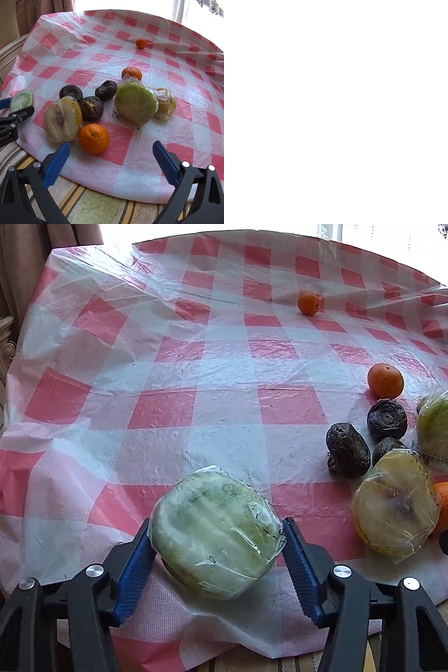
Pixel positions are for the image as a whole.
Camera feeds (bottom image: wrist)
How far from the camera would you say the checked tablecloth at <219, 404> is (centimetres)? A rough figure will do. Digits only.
21
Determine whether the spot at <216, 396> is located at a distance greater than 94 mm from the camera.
yes
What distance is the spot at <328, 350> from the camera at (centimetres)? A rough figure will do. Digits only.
29
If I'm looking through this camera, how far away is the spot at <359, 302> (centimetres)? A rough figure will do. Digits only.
42
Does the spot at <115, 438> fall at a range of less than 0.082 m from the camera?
no
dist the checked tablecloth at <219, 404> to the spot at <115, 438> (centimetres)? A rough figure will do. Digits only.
9
